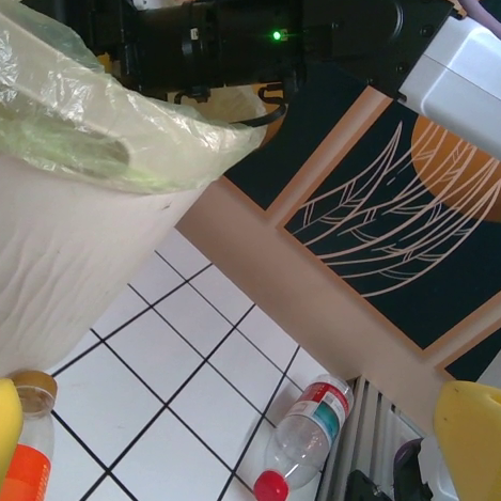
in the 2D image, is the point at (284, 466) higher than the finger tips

No.

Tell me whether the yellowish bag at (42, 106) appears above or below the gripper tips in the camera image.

Above.

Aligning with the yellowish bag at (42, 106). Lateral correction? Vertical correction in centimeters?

8.3 centimeters left; 4.5 centimeters up.

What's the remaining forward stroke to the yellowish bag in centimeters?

12.8 centimeters.

